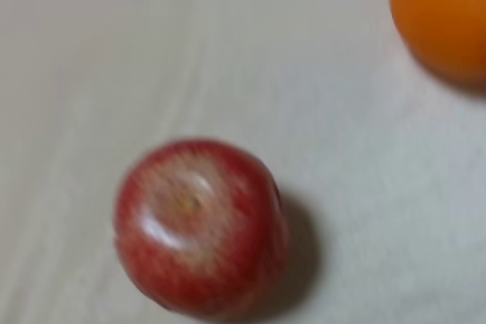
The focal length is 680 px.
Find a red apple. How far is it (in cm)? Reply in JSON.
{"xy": [201, 227], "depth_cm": 26.3}
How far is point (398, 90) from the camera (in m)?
0.35
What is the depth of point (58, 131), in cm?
34.0
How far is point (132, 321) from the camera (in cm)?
32.2
